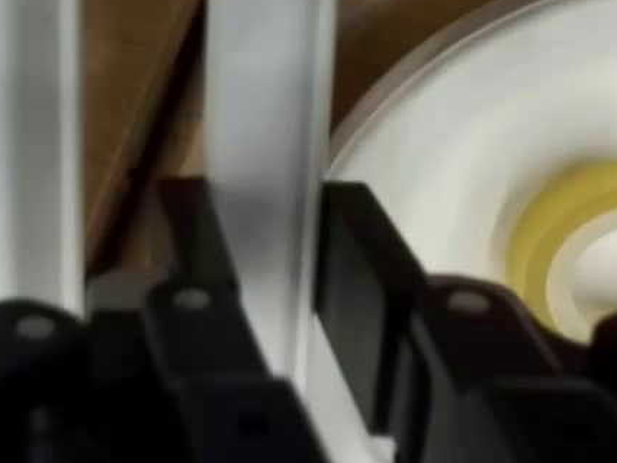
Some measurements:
I'm checking: point column 507, row 421 further than 2 inches from the camera? Answer in JSON. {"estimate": true}
Let me know the depth of point column 469, row 436. Answer in inches. Answer in JSON. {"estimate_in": 4.4}
Depth of point column 492, row 254 from the viewer, in inches? Answer in JSON. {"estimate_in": 9.9}
Depth of point column 426, row 456 from the viewer, in inches? Answer in JSON. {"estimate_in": 5.3}
How far away does point column 86, row 325 sit from the point where this was shot, in inches? Answer in JSON. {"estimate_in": 5.0}
Work out how far point column 86, row 325 is from point column 469, row 436. Answer in inches. Answer in JSON. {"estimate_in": 1.8}
Point column 103, row 349 closer than 10 inches to the lens? Answer in JSON. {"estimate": true}
